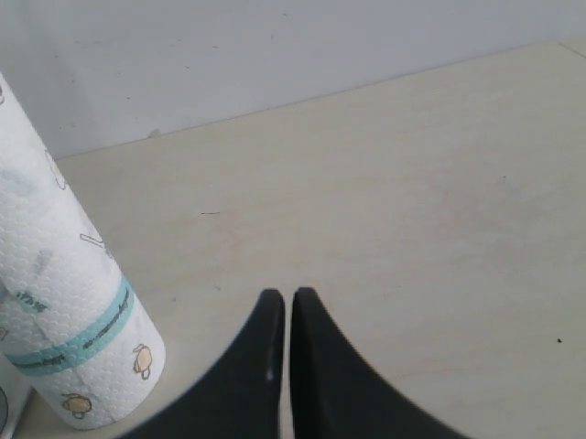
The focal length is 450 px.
Input: Given the spot at pixel column 92, row 400 and the spot at pixel column 124, row 159, return the one closer to the camera.
Output: The spot at pixel column 92, row 400
Input: Compared to the spot at pixel column 131, row 306, how much farther from the lens is the spot at pixel column 424, row 205? Give it in cm.
Output: 10.9 centimeters
Input: How far does the spot at pixel column 63, row 247 lie from the point of view of this shot? Give it in cm.
Output: 25.4 centimeters
